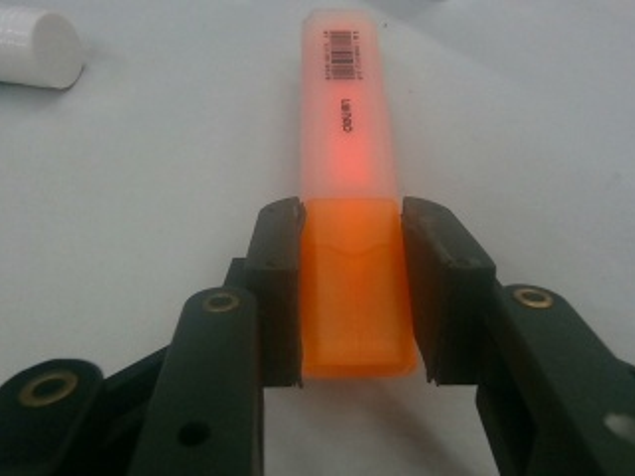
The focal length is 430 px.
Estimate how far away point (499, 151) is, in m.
0.142
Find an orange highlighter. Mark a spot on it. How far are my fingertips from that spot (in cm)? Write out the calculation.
Where the fingertips would meet: at (355, 263), depth ≈ 11.2 cm
Orange highlighter: at (358, 340), depth ≈ 8.0 cm
Forward = object depth - fingertip depth = 8.0 - 11.2 = -3.2 cm
Right of the fingertips ≈ -0.2 cm
Down from the fingertips ≈ 1.2 cm
Distance = √(forward² + right² + down²) = √((-3.2)² + (-0.2)² + 1.2²) = 3.4 cm
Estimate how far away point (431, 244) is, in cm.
7.8
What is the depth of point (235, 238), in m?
0.128
